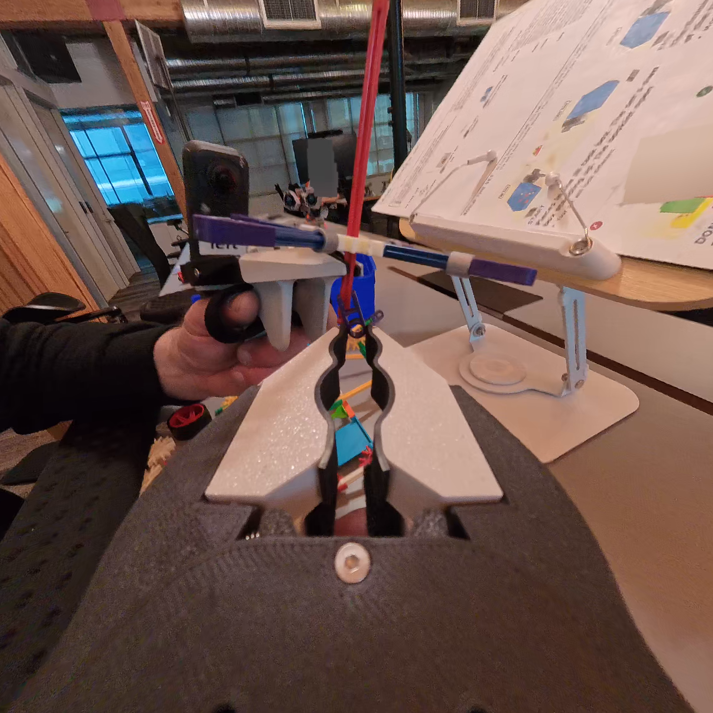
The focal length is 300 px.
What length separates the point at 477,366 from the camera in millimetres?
364

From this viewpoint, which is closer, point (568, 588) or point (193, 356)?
point (568, 588)

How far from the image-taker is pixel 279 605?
0.045m

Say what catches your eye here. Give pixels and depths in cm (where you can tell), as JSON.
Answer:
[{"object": "small purple connector", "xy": [349, 318]}, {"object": "red wheel", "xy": [189, 420], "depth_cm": 34.9}, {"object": "rod", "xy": [364, 127], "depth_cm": 11.7}, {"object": "hub", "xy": [358, 245], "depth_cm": 13.2}]

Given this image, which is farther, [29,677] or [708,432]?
[708,432]

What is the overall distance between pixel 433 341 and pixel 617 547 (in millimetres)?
289

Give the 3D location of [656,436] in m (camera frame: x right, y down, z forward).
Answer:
(0.264, 0.070, 0.263)

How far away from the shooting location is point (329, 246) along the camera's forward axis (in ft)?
0.423

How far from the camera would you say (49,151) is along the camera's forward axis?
12.193 feet

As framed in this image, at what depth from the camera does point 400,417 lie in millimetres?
83

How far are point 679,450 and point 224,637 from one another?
357 millimetres

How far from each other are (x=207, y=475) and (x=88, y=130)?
23.956ft

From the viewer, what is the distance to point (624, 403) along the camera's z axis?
294 millimetres

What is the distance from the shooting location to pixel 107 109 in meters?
4.435

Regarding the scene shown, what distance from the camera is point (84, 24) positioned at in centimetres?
325.9

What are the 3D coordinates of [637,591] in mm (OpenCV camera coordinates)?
(167, 140, 178)

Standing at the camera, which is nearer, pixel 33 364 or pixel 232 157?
pixel 232 157

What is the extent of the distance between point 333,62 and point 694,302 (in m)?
6.472
